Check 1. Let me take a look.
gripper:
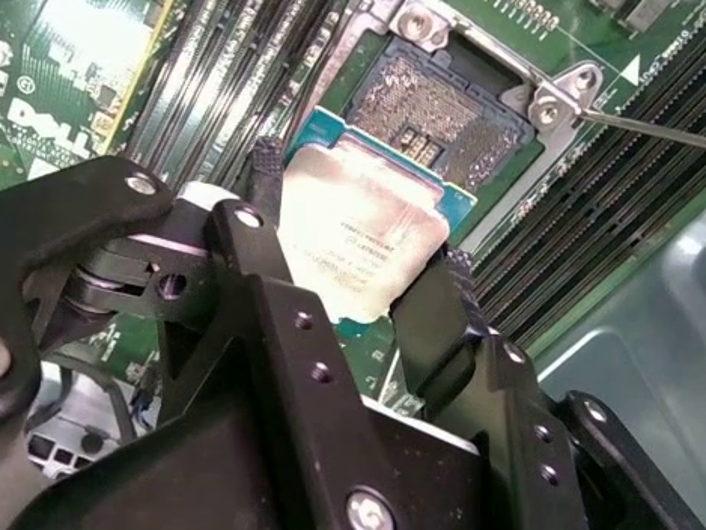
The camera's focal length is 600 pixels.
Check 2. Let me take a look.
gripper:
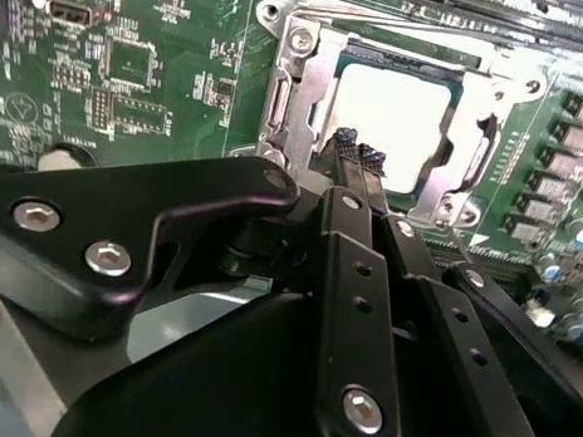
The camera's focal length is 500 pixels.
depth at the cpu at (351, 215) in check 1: 5.6 in.
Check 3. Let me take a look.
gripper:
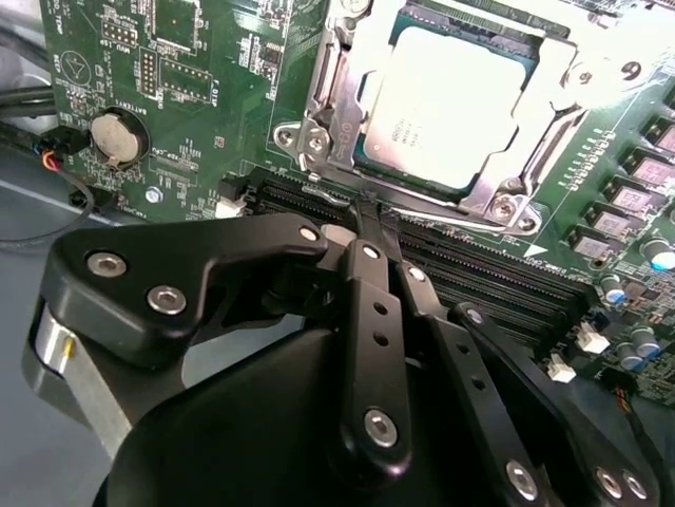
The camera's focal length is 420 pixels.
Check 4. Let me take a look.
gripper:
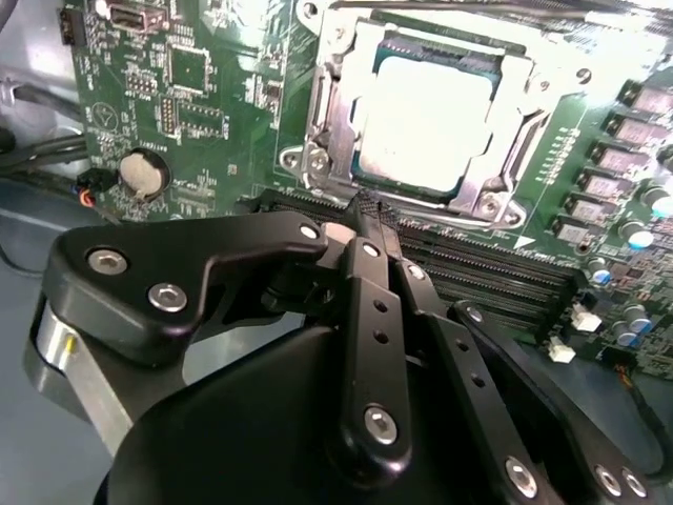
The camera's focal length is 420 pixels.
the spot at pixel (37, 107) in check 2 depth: 7.5 in.
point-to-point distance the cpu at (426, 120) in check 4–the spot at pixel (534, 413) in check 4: 3.9 in.
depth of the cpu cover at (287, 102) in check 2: 6.9 in.
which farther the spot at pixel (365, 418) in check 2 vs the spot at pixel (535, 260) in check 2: The spot at pixel (535, 260) in check 2.
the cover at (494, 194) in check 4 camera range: 6.3 in.
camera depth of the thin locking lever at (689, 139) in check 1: 5.5 in.
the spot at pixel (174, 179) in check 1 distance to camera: 7.3 in.
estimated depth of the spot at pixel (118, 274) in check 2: 2.8 in.
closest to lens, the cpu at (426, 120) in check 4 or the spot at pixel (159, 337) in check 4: The spot at pixel (159, 337) in check 4.
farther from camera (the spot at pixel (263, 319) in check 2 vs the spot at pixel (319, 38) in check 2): The spot at pixel (319, 38) in check 2.
